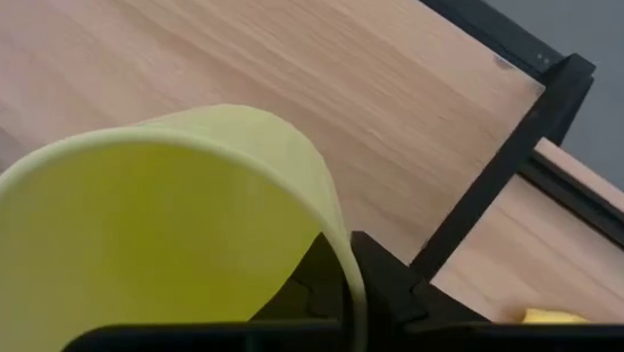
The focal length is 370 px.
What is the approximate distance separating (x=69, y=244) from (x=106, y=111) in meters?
0.133

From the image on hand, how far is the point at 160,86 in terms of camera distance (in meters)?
0.215

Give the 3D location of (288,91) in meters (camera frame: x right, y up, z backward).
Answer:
(-0.013, 0.047, -0.205)

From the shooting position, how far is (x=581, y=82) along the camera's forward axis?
16.1 centimetres

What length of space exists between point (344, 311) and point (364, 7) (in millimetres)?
184

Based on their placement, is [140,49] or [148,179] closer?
[148,179]

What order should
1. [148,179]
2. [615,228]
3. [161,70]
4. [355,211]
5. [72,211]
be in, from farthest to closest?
[615,228], [161,70], [355,211], [148,179], [72,211]

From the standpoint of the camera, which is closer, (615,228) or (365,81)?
(365,81)

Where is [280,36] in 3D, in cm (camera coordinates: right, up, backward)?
(-1.8, 7.8, -20.9)

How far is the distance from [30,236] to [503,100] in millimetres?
205

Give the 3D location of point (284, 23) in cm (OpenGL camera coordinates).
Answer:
(-1.6, 8.6, -20.9)

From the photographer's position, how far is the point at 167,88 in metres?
0.214

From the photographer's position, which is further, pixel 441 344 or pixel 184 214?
pixel 184 214

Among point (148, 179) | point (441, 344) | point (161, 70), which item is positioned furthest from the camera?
point (161, 70)

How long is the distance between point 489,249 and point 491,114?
177 millimetres

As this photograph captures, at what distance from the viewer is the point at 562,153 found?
316 millimetres

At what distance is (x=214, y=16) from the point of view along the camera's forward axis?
0.215 meters

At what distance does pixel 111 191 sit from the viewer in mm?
118

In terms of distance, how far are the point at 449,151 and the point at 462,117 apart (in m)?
0.019

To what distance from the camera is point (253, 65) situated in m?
0.209

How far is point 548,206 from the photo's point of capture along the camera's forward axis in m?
0.319

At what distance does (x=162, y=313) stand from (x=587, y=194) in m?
0.341

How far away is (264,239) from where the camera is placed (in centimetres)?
14.9
